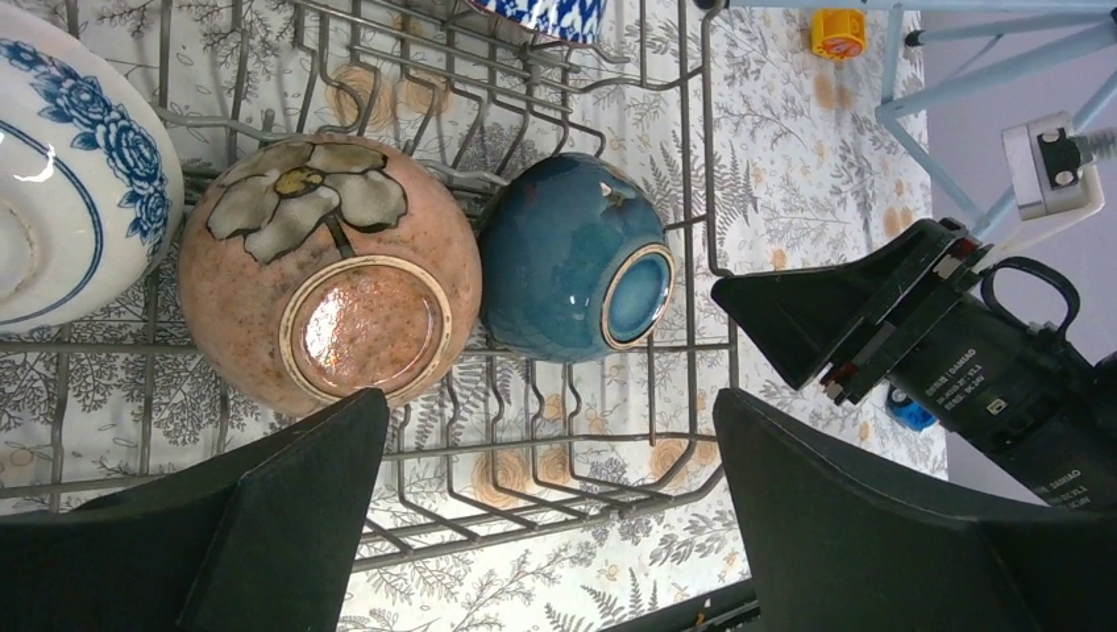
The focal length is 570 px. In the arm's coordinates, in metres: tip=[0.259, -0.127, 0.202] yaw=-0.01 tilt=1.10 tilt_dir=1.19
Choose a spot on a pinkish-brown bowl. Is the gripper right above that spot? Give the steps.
Pinkish-brown bowl: at (331, 262)
Spot straight below the gripper: (409, 389)
Gap right in the image ≈ -0.037 m
Gap up in the image ≈ 0.046 m
Image right, in the arm's axes = (cos(yaw), sin(yaw)) = (cos(-0.01), sin(-0.01)) = (1.000, -0.010)
Image up, in the arm's axes = (-sin(yaw), cos(yaw)) = (0.010, 1.000)
Move = gap right × image right + gap up × image up = -0.037 × (1.000, -0.010) + 0.046 × (0.010, 1.000) = (-0.037, 0.046) m
New position = tip + move = (0.259, -0.127) + (-0.037, 0.046) = (0.222, -0.081) m
Length of the move = √((-0.037)² + 0.046²) = 0.059 m
Lined up (within 0.02 m)? 0.059 ≥ 0.02, so no
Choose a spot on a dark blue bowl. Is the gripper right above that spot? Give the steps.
Dark blue bowl: at (576, 256)
Spot straight below the gripper: (409, 389)
Gap right in the image ≈ 0.078 m
Gap up in the image ≈ 0.064 m
Image right, in the arm's axes = (cos(yaw), sin(yaw)) = (cos(-0.01), sin(-0.01)) = (1.000, -0.010)
Image up, in the arm's axes = (-sin(yaw), cos(yaw)) = (0.010, 1.000)
Move = gap right × image right + gap up × image up = 0.078 × (1.000, -0.010) + 0.064 × (0.010, 1.000) = (0.079, 0.063) m
New position = tip + move = (0.259, -0.127) + (0.079, 0.063) = (0.338, -0.064) m
Length of the move = √(0.079² + 0.063²) = 0.101 m
Lined up (within 0.02 m)? 0.101 ≥ 0.02, so no
